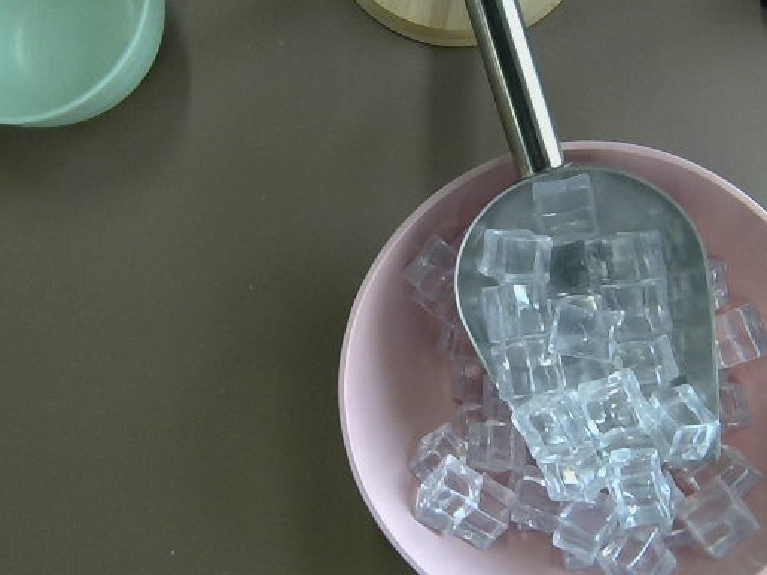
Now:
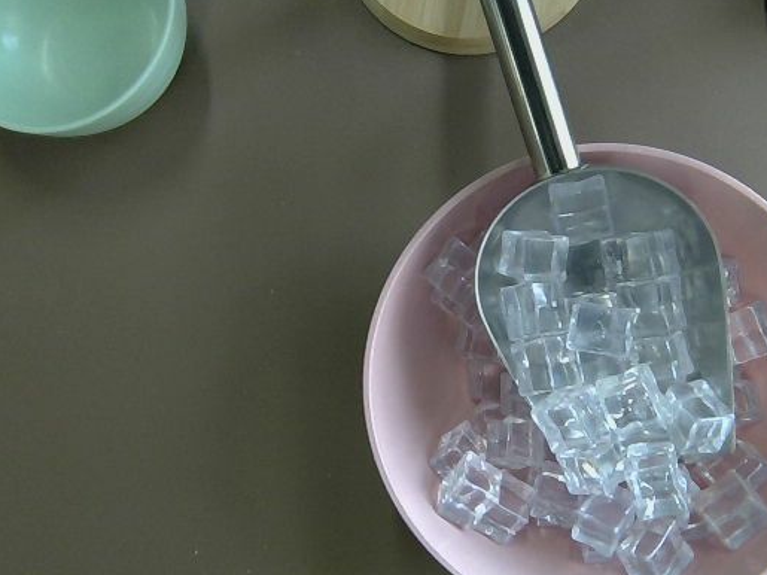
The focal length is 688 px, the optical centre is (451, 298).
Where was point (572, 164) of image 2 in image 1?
[556, 163]
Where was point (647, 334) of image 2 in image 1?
[632, 337]
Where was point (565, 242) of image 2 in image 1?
[548, 242]
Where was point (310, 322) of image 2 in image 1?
[290, 319]
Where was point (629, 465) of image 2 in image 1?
[611, 471]
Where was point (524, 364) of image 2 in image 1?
[505, 366]
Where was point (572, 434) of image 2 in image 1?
[553, 439]
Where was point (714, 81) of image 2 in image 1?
[706, 76]
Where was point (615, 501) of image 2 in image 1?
[597, 507]
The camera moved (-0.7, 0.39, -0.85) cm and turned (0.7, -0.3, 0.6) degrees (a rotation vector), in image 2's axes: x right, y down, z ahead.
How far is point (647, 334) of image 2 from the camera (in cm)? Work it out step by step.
Match in image 1: (632, 337)
Lens distortion: small
With the camera's turn undone = (632, 337) rotated by (-0.7, 0.3, -0.6) degrees = (636, 344)
Disparity in x = 636 - 647 = -11 px
Pixels from centre = 636 - 451 = 185 px
Depth = (focal length * move right - pixels from centre * move ahead) / disparity = (688 * (-0.7) - 185 * (-0.85)) / (-11) = (-481.6 - (-157.25)) / (-11) = -324.35 / (-11) = 29.5 cm
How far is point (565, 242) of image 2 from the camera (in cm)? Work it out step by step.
Match in image 1: (548, 242)
Lens distortion: small
With the camera's turn undone = (548, 242) rotated by (-0.7, 0.3, -0.6) degrees = (551, 249)
Disparity in x = 551 - 565 = -14 px
Pixels from centre = 551 - 451 = 100 px
Depth = (focal length * move right - pixels from centre * move ahead) / disparity = (688 * (-0.7) - 100 * (-0.85)) / (-14) = (-481.6 - (-85)) / (-14) = -396.6 / (-14) = 28.3 cm
